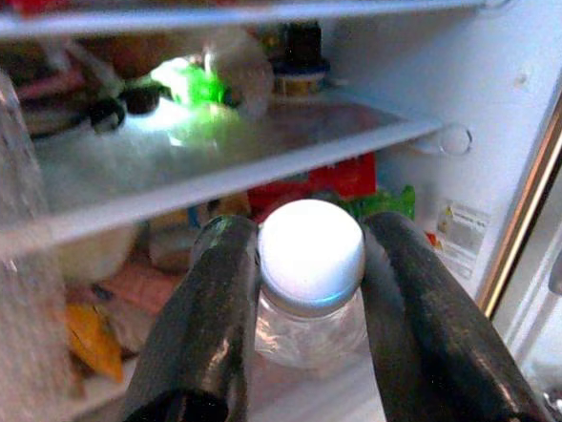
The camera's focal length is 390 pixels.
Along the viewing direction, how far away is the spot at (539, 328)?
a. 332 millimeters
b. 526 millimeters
b
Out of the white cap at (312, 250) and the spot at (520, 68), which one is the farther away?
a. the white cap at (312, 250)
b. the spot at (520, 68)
b
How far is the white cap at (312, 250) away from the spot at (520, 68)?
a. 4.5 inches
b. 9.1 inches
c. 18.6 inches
c
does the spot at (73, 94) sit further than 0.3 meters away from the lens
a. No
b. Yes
b
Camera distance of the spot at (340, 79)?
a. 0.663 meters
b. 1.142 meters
a
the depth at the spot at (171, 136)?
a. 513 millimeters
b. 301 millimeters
a
